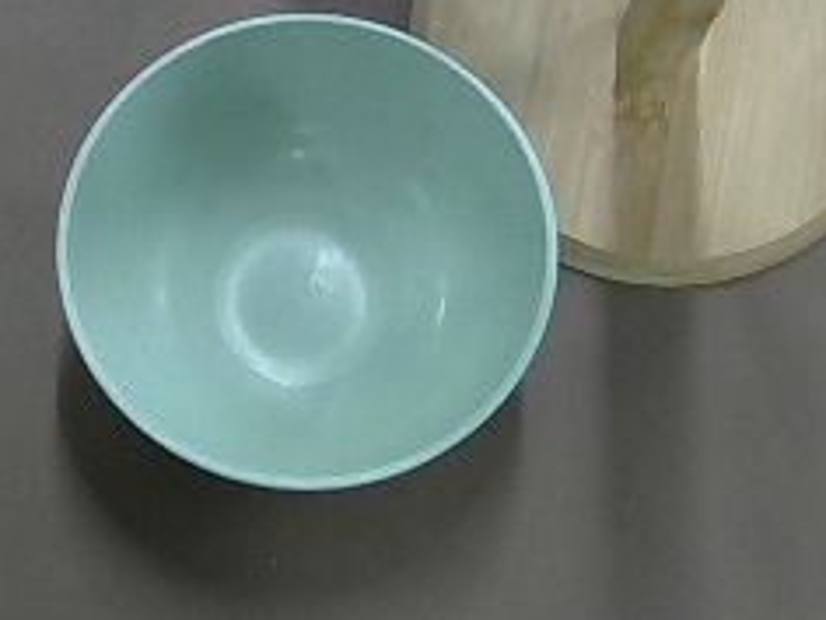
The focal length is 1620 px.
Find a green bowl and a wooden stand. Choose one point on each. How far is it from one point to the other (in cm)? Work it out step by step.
Green bowl: at (309, 215), depth ≈ 48.4 cm
Wooden stand: at (684, 22), depth ≈ 45.5 cm
Offset in the image plane ≈ 11.7 cm
Depth offset = 48.4 − 45.5 = 2.9 cm
Straight-line distance = √(offset in the image plane² + depth offset²) = √(11.7² + 2.9²) = 12.1 cm
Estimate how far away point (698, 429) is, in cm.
47.1
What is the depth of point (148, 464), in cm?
47.4
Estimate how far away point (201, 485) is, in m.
0.47
